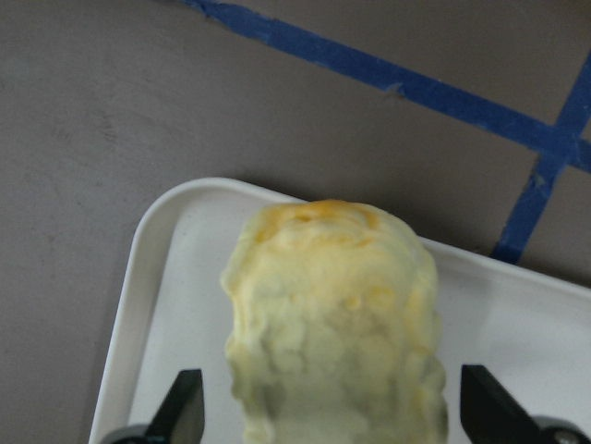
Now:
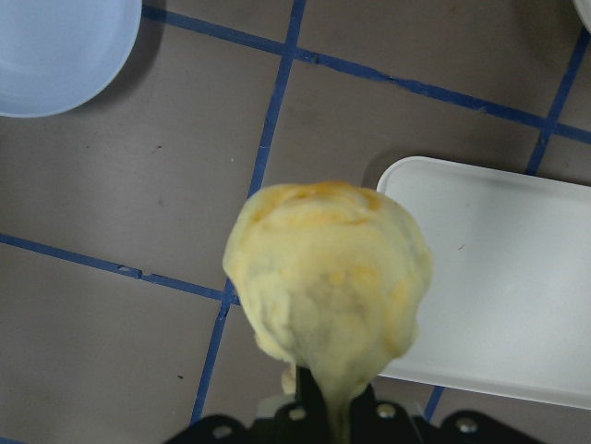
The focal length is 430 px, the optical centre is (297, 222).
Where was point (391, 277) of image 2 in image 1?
moved
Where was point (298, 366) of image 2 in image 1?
on the gripper
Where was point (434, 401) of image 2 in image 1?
out of view
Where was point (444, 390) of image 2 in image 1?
out of view
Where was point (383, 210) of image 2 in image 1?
moved
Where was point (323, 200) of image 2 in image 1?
moved
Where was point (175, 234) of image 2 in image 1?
out of view
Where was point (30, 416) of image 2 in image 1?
out of view
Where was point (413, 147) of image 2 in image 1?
[233, 160]
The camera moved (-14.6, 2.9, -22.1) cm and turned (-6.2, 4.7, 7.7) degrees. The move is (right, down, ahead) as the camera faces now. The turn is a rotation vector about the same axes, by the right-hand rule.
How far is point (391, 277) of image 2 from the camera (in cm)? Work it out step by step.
In image 1: it moved, so can't triangulate
Estimated depth: about 13.0 cm
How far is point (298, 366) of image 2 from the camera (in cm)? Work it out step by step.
In image 1: it moves with the camera, so can't triangulate
Estimated depth: about 14.4 cm
